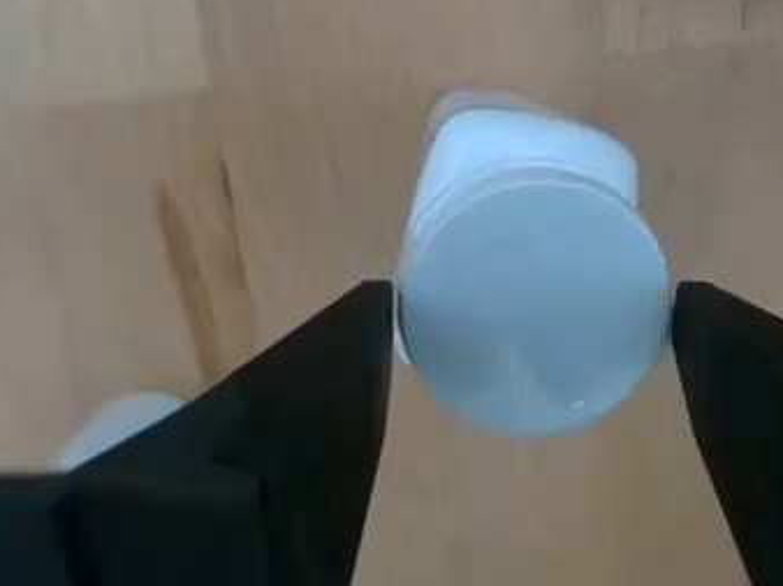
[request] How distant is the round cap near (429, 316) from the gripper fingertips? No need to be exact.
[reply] 20 mm
